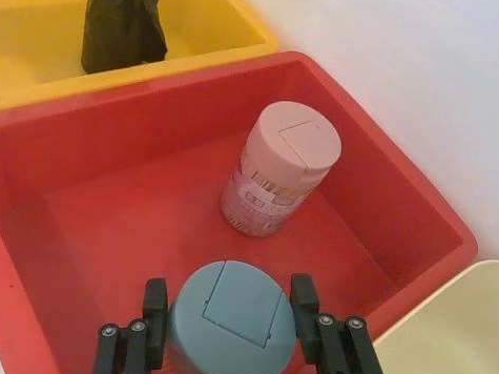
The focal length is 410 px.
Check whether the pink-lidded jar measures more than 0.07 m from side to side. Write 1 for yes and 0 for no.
0

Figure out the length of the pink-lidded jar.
About 0.09 m

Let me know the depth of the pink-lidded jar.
About 0.22 m

